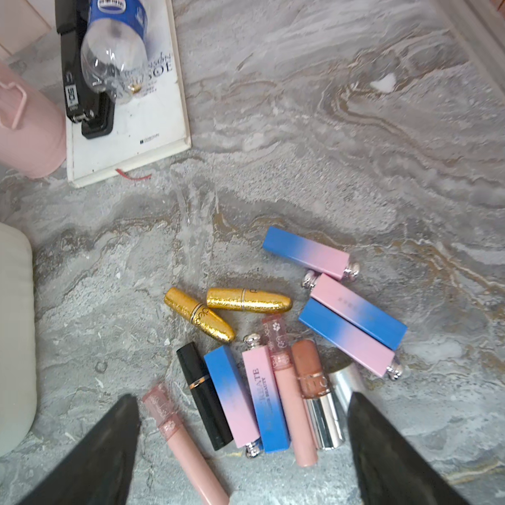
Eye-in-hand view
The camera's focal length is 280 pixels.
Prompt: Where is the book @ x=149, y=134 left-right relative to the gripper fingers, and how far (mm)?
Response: 106 mm to the left

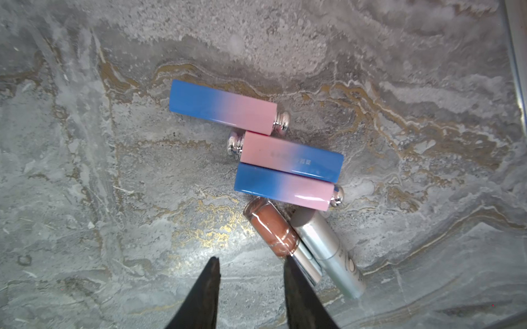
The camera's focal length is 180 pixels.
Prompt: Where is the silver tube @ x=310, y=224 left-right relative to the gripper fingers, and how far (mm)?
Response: 40 mm to the right

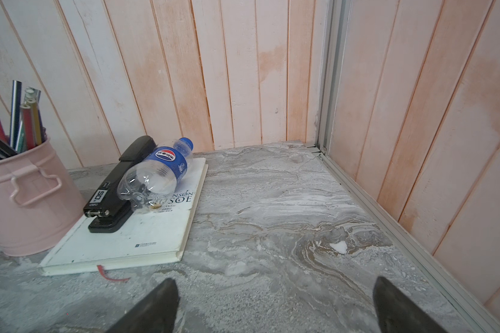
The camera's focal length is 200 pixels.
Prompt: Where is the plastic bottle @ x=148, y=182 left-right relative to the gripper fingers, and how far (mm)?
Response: 171 mm to the left

